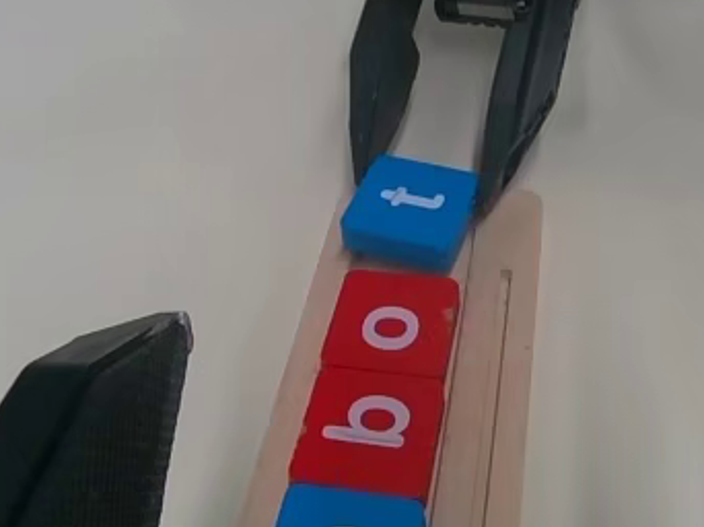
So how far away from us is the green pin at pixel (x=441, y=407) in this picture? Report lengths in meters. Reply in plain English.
I don't see the green pin anywhere in the frame.

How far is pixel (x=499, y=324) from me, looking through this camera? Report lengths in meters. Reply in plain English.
I'd estimate 0.215 m.

